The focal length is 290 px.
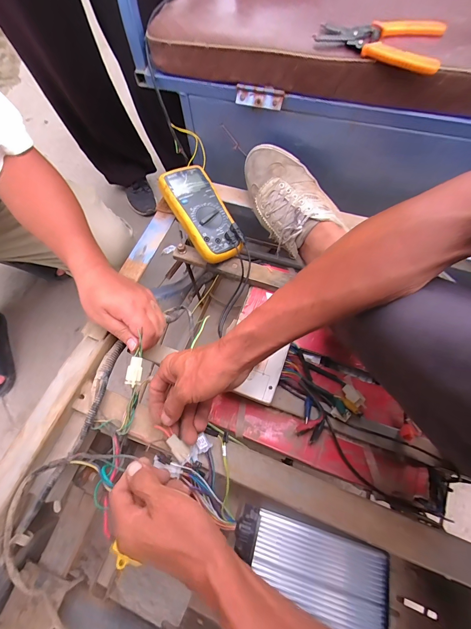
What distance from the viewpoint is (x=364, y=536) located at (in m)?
0.325

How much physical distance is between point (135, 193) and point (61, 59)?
16.33 inches

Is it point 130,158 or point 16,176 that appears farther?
point 130,158

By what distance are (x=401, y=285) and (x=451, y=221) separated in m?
0.060

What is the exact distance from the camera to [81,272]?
401mm

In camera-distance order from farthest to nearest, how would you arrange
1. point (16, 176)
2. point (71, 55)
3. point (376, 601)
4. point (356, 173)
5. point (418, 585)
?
point (71, 55), point (356, 173), point (16, 176), point (418, 585), point (376, 601)

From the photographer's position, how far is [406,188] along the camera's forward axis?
0.487 metres

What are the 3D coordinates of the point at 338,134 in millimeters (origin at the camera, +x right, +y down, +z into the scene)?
(159, -277, 444)

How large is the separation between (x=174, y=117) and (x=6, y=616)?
84.5cm

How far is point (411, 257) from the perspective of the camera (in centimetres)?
23.8

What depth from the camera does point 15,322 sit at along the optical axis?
0.905 m

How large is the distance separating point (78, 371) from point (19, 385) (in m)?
0.602

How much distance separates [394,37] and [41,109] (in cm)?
145.2

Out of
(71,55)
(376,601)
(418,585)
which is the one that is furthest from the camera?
(71,55)

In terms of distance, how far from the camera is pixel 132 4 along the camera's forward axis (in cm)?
40.7

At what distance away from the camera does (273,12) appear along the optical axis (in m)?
0.415

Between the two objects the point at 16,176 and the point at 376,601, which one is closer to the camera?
the point at 376,601

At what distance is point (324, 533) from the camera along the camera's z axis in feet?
1.123

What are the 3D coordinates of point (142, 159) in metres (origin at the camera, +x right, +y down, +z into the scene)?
(-0.325, -0.539, 1.007)

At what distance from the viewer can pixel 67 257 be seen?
40.7cm

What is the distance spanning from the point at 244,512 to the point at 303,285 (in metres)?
0.318

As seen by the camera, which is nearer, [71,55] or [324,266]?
[324,266]

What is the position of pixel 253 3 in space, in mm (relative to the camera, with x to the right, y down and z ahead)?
(28, -481, 449)
